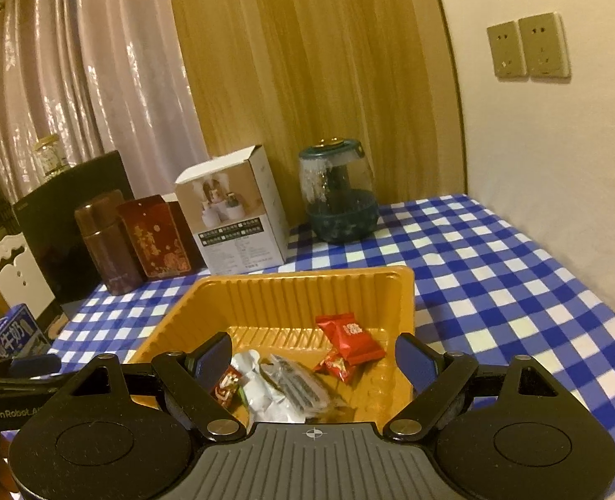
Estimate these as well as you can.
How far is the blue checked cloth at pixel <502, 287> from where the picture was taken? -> 332 mm
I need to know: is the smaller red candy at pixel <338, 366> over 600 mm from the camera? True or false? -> false
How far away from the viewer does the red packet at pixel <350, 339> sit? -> 290 mm
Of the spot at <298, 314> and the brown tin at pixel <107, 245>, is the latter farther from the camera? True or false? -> true
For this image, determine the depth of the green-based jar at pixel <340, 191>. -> 478 mm
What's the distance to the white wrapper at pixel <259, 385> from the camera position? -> 268 mm
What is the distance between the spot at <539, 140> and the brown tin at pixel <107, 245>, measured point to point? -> 745 mm
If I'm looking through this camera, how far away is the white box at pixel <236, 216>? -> 473 mm
